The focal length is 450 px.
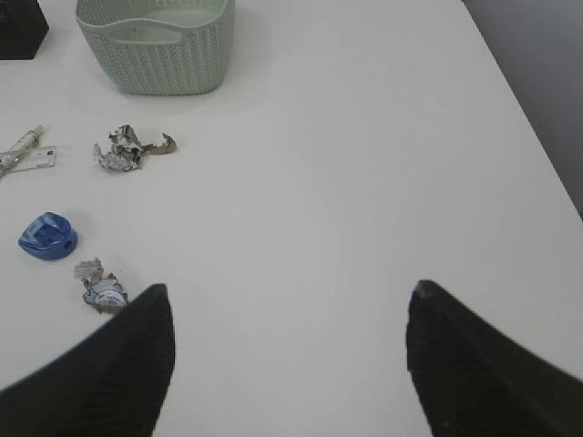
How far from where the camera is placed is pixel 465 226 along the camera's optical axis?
404mm

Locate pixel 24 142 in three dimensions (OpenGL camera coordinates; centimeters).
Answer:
(-26.8, 5.8, -44.8)

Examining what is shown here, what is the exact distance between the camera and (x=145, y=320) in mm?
97

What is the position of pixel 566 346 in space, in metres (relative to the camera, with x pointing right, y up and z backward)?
(0.205, -0.109, -0.338)

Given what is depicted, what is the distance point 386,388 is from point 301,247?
130 millimetres

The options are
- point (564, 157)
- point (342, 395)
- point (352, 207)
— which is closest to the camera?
point (342, 395)

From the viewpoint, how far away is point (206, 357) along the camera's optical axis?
0.329 metres

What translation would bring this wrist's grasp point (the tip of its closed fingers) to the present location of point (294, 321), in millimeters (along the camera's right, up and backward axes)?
(2, -68, -226)

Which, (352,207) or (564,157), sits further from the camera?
(564,157)

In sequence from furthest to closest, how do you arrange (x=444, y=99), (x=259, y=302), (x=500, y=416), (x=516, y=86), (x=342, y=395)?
(x=516, y=86), (x=444, y=99), (x=259, y=302), (x=342, y=395), (x=500, y=416)

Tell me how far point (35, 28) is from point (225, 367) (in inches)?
18.99

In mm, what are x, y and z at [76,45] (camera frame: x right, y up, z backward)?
(-271, 194, -565)

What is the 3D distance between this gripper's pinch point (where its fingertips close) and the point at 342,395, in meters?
0.226

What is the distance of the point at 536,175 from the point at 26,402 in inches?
18.50

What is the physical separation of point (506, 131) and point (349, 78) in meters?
0.183

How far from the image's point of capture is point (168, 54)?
1.478ft

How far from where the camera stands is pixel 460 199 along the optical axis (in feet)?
1.387

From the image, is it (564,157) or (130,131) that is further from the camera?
(564,157)

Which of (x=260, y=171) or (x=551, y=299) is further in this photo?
(x=260, y=171)

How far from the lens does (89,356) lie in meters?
0.082

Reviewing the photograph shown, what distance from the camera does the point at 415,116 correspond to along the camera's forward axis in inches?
19.36

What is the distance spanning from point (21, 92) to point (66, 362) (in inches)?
20.68

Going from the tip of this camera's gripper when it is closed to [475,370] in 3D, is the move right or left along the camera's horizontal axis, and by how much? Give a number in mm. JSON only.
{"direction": "right", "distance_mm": 34}

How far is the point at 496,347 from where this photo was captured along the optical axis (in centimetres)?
8.4

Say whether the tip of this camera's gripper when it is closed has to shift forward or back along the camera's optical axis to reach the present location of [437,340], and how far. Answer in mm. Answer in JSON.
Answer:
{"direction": "back", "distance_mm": 22}

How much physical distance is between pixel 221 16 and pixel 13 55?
28.3 cm

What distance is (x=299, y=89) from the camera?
20.44 inches
